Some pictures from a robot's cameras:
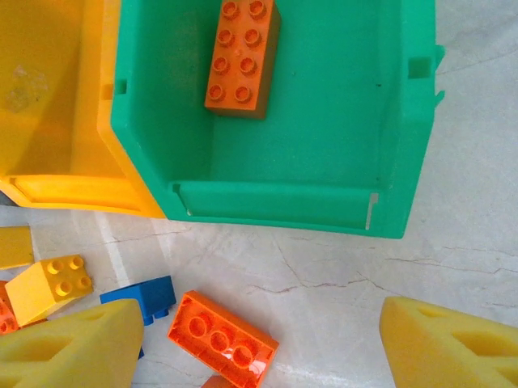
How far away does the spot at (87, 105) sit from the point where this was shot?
23.9 centimetres
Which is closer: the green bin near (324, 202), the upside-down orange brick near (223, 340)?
the green bin
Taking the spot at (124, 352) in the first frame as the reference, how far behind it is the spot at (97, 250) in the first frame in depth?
15.3 centimetres
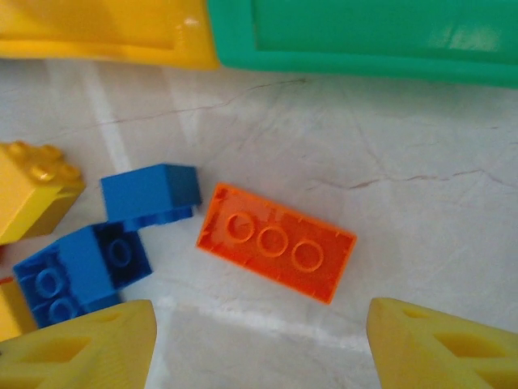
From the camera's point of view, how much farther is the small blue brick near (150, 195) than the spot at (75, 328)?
5.7 centimetres
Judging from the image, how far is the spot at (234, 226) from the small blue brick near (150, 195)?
3.9 centimetres
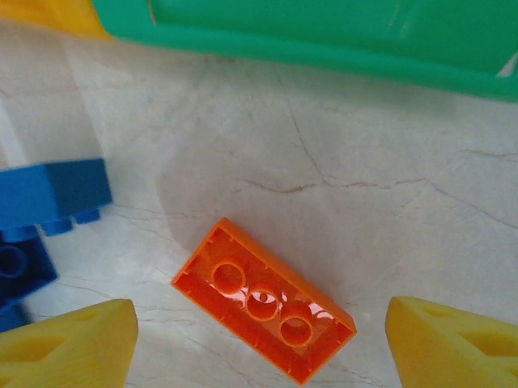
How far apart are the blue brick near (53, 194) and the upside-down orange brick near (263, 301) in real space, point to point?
8.1 centimetres
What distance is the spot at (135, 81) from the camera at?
12.3 centimetres
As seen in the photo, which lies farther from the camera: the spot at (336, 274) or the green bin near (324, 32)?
the spot at (336, 274)
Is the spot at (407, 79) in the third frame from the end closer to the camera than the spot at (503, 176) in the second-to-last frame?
yes
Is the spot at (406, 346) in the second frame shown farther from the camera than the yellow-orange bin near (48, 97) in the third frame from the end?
no
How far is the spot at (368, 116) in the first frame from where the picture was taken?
17.3 centimetres
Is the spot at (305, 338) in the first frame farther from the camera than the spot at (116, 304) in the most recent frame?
yes
